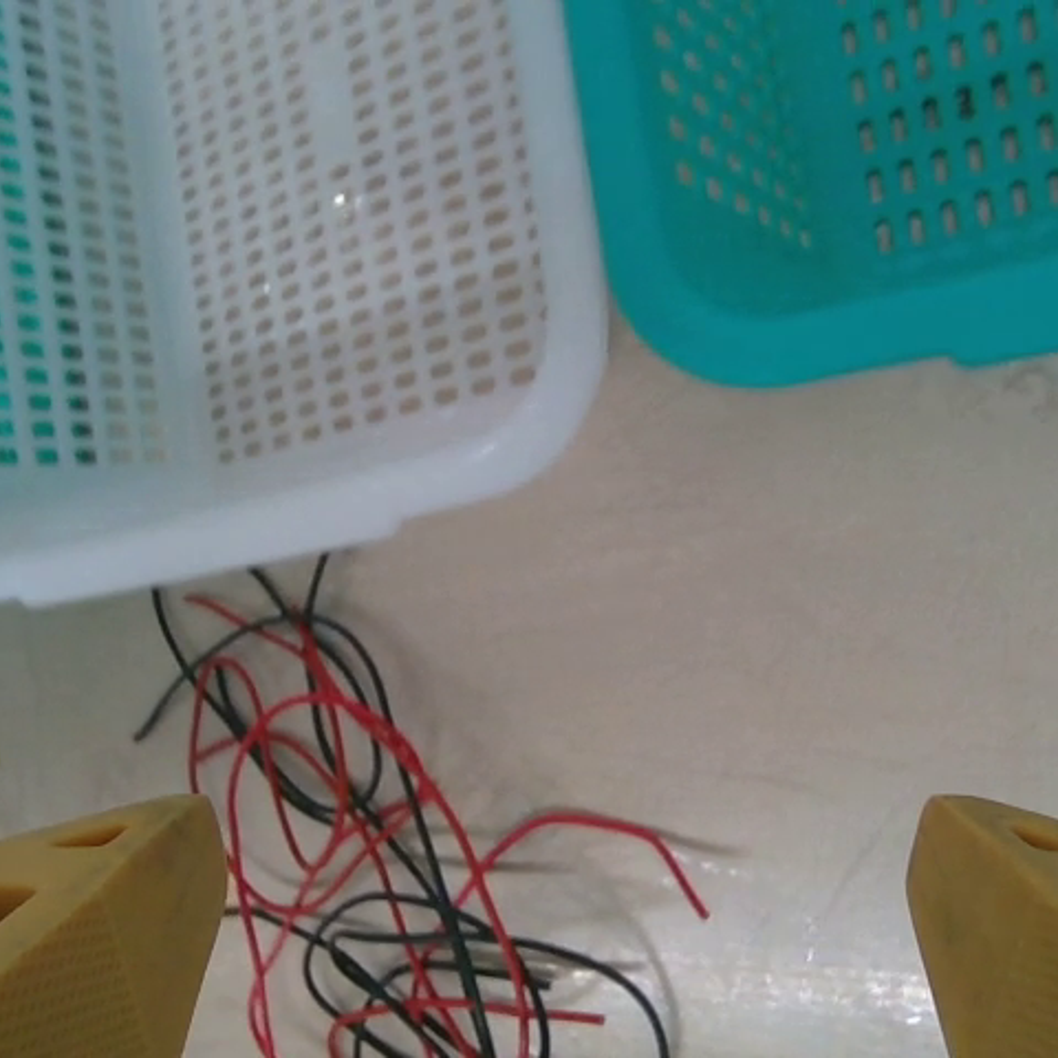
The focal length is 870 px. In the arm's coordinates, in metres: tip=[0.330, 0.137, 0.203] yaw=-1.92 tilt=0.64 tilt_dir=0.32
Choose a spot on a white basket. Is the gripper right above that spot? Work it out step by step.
White basket: pixel (234, 276)
Where the gripper would land: (831, 646)
Error right in the image ≈ -0.234 m
Error up in the image ≈ 0.143 m
Image right, in the arm's axes = (cos(yaw), sin(yaw)) = (cos(-1.92), sin(-1.92)) = (-0.342, -0.940)
Image up, in the arm's axes = (-sin(yaw), cos(yaw)) = (0.940, -0.342)
Move = error right * image right + error up * image up = -0.234 * (-0.342, -0.940) + 0.143 * (0.940, -0.342) = (0.214, 0.171) m
Target = tip + move = (0.330, 0.137) + (0.214, 0.171) = (0.544, 0.308) m
Distance to move = sqrt(0.214^2 + 0.171^2) = 0.274 m
Lined up (within 0.02 m)? 0.274 >= 0.02, so no
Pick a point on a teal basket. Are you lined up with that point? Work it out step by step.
Teal basket: pixel (851, 186)
Where the gripper would land: (831, 646)
Error right in the image ≈ 0.010 m
Error up in the image ≈ 0.138 m
Image right, in the arm's axes = (cos(yaw), sin(yaw)) = (cos(-1.92), sin(-1.92)) = (-0.342, -0.940)
Image up, in the arm's axes = (-sin(yaw), cos(yaw)) = (0.940, -0.342)
Move = error right * image right + error up * image up = 0.010 * (-0.342, -0.940) + 0.138 * (0.940, -0.342) = (0.126, -0.057) m
Target = tip + move = (0.330, 0.137) + (0.126, -0.057) = (0.456, 0.080) m
Distance to move = sqrt(0.126^2 + (-0.057)^2) = 0.138 m
Lined up (within 0.02 m)? 0.138 >= 0.02, so no
